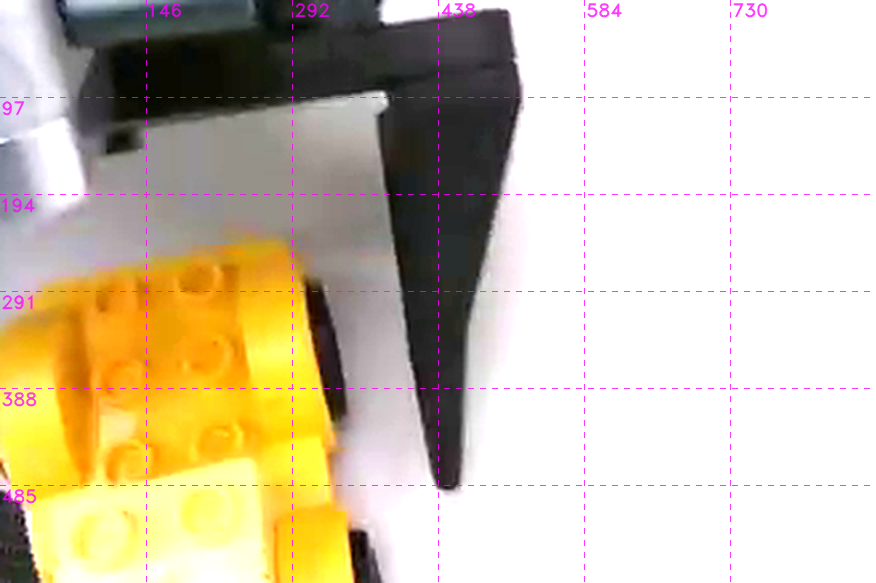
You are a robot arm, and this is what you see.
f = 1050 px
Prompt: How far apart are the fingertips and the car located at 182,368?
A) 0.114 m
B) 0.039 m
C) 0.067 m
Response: A

